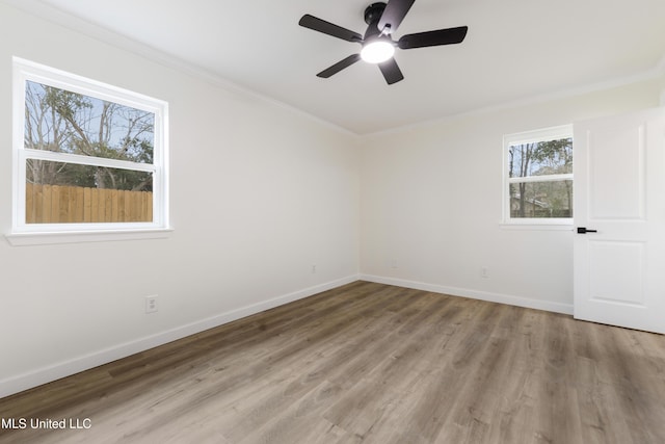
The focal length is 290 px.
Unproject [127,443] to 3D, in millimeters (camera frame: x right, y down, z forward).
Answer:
(-1001, 1080, 1401)

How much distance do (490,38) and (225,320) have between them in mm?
3486

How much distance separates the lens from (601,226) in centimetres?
290

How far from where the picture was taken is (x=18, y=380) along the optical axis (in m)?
1.84

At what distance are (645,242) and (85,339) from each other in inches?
191

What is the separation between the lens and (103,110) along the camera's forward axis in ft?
7.59

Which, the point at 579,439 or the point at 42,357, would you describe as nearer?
the point at 579,439

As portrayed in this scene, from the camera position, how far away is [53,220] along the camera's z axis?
2.07m

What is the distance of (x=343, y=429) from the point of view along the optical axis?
58.8 inches

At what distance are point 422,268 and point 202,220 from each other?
309 cm

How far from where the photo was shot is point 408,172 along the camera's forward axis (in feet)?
14.5

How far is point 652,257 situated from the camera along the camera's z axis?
2.69m

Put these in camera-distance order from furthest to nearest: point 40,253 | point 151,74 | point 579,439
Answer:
point 151,74, point 40,253, point 579,439

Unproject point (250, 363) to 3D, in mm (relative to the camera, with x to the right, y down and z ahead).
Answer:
(-616, 1068, 2170)

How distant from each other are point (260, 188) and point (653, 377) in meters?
3.63

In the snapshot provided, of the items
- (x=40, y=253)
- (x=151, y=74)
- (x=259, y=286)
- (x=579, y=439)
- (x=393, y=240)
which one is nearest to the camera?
(x=579, y=439)

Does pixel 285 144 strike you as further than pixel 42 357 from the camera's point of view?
Yes

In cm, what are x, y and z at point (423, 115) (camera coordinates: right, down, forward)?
(126, -146, 396)

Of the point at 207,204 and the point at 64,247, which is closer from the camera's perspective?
the point at 64,247

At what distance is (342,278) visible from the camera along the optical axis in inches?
181

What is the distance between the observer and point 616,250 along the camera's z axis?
2.84m

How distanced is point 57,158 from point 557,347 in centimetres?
414

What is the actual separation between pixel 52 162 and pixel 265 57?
1819mm
